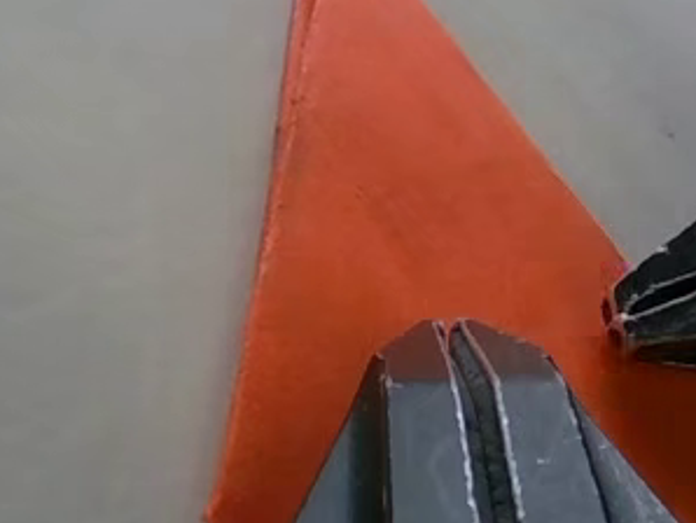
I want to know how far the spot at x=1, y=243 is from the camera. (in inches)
3.9
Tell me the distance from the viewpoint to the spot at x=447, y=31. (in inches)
5.6
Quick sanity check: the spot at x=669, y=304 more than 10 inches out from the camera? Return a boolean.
False
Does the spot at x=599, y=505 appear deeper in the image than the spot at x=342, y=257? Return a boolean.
False
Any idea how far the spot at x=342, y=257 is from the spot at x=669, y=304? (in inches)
1.7
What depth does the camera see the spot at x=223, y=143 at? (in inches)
4.6
